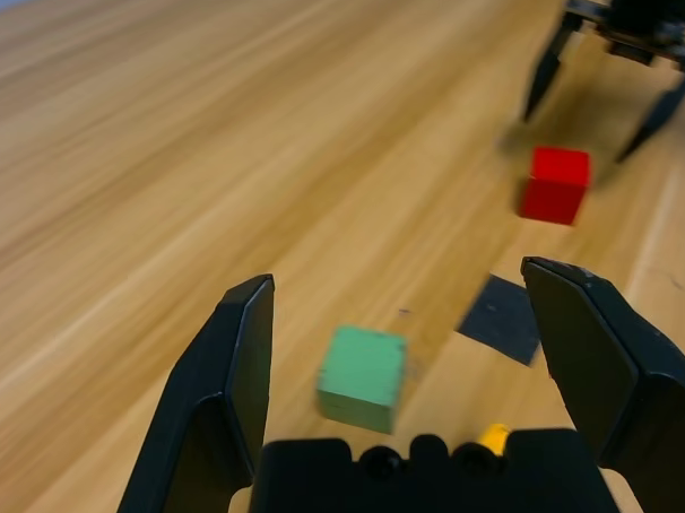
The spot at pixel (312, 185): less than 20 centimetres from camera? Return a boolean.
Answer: False
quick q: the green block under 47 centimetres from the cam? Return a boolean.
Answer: True
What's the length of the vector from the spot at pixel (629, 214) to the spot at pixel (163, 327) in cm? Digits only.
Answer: 34.6
